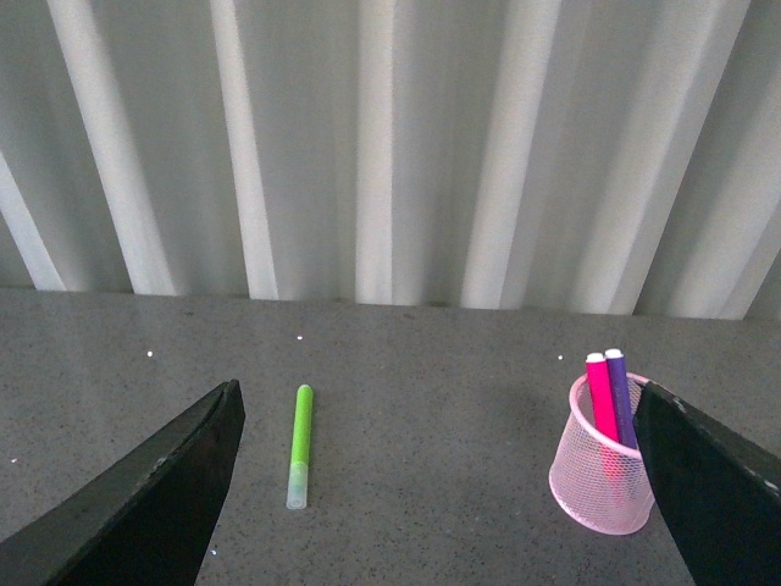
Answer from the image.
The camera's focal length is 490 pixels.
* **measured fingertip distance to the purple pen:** 32 cm
